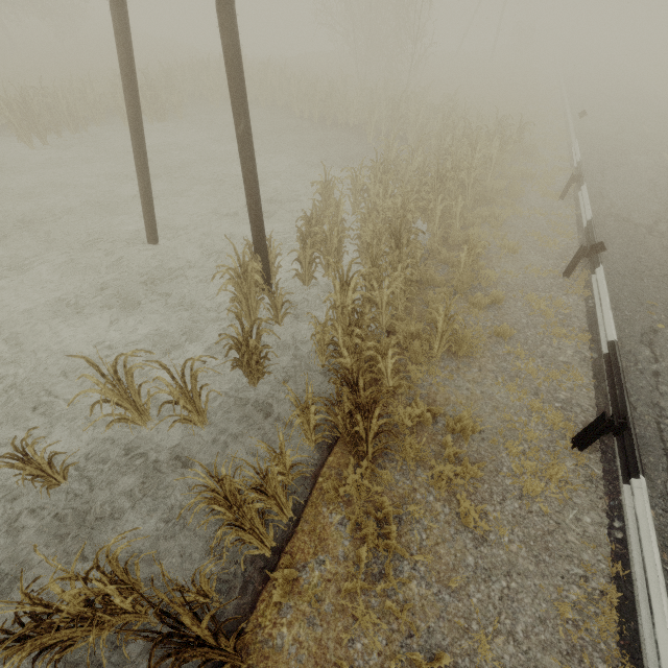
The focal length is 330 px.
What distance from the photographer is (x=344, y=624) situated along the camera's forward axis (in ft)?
12.0

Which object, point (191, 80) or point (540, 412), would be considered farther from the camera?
point (191, 80)

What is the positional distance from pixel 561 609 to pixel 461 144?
12.2 meters

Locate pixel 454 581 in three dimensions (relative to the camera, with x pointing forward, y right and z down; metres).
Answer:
(3.83, 1.38, 2.84)

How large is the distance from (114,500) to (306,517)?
2.74 metres

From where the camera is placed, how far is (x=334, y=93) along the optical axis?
17.2 metres

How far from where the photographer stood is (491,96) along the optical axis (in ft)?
67.9

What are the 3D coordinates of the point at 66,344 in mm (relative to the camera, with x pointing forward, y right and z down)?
(6680, -5354, 219)

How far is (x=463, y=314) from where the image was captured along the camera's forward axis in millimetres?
7297

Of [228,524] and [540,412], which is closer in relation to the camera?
[228,524]

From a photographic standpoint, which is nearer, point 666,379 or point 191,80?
point 666,379

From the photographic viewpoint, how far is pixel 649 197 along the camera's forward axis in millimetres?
11508

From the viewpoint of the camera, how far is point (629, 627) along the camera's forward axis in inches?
145

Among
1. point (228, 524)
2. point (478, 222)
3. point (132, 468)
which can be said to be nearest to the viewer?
point (228, 524)

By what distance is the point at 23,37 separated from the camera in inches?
1161

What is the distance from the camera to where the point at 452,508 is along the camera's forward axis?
179 inches

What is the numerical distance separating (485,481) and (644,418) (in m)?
3.06

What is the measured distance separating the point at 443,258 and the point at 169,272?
699 centimetres

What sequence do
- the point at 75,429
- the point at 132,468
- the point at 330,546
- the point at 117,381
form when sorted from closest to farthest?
1. the point at 330,546
2. the point at 117,381
3. the point at 132,468
4. the point at 75,429

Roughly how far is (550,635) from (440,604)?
3.92ft
